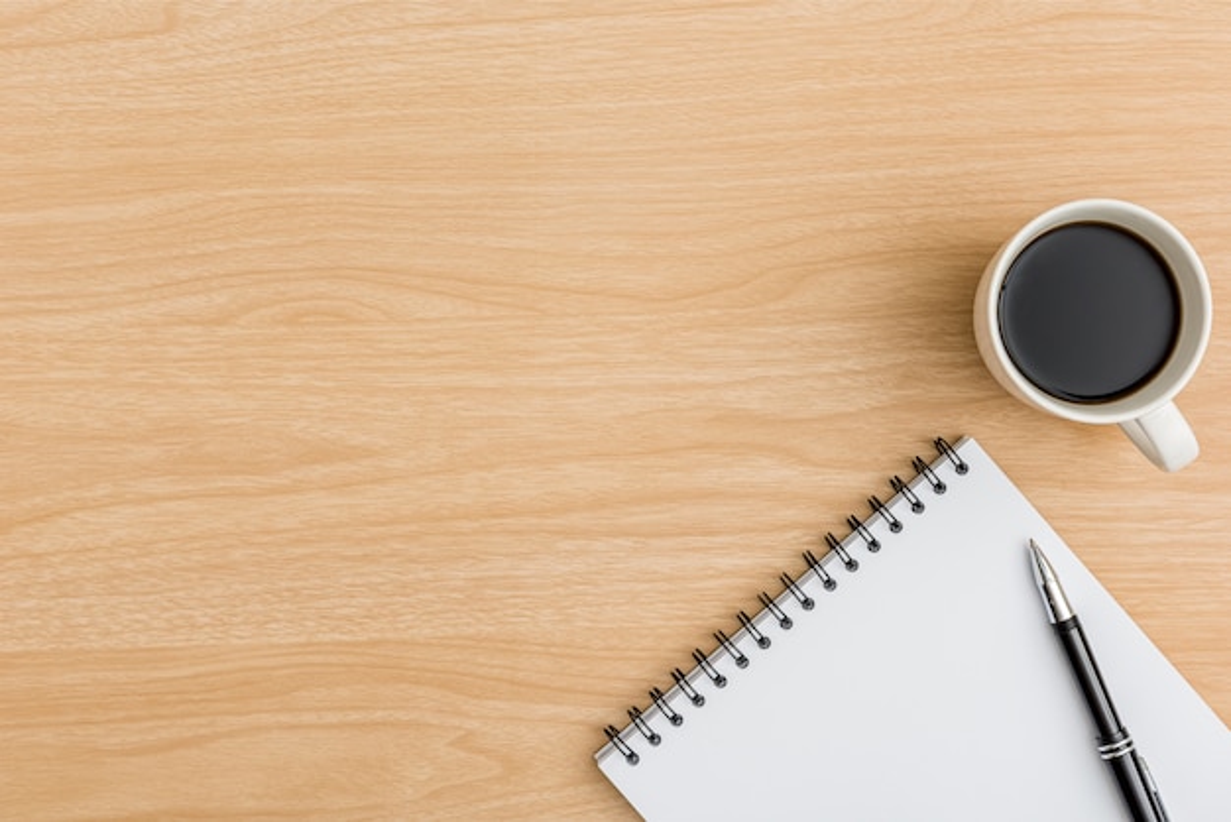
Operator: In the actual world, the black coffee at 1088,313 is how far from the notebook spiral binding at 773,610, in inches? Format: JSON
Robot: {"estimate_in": 6.6}
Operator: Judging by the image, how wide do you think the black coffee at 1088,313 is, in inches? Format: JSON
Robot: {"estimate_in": 2.7}
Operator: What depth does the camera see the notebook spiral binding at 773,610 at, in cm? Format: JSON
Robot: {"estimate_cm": 71.6}
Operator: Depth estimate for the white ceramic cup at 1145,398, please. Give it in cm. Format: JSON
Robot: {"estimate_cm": 67.7}
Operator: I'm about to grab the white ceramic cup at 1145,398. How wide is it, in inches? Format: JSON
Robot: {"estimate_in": 3.3}
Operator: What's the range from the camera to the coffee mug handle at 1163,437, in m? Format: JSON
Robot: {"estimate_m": 0.676}
